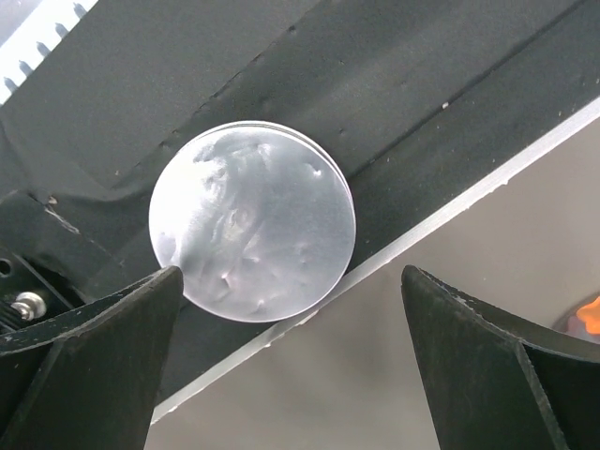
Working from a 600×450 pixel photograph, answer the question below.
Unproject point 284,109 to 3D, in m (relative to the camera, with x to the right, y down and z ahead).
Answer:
(-0.006, -0.048, 0.148)

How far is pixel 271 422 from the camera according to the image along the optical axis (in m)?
0.190

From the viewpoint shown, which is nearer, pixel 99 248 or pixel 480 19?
pixel 480 19

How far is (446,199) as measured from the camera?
6.33 inches

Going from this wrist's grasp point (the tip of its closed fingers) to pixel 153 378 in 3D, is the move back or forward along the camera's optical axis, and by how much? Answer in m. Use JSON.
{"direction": "back", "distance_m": 0.028}

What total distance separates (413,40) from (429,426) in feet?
0.594

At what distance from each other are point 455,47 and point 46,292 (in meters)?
0.205

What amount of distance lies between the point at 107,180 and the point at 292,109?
0.084 metres

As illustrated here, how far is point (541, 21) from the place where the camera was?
0.138 m

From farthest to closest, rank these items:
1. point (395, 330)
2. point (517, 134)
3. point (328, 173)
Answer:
1. point (395, 330)
2. point (517, 134)
3. point (328, 173)

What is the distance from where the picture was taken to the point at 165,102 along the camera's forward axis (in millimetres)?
148

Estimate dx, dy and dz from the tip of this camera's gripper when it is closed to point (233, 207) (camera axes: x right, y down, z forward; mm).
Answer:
(-20, -27, -18)

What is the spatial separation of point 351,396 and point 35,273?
16.1cm

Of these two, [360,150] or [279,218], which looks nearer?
[279,218]

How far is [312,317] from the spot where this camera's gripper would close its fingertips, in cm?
3.5

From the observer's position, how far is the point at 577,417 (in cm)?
5.8

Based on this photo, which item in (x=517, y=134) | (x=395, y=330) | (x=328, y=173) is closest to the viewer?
(x=328, y=173)

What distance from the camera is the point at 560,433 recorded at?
0.208 ft

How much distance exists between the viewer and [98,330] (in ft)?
0.289

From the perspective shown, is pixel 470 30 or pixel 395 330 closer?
pixel 470 30

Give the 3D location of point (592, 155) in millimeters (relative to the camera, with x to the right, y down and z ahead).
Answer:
(121, -30, 150)

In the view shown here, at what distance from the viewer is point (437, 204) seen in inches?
6.36

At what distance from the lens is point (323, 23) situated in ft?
0.457

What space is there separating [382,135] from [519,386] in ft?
0.347

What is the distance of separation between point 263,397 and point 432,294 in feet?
0.368

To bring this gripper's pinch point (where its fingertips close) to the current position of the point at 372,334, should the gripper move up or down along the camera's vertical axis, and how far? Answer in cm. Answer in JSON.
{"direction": "down", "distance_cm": 3.0}

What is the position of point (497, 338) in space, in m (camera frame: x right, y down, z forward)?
(0.044, 0.025, 0.081)
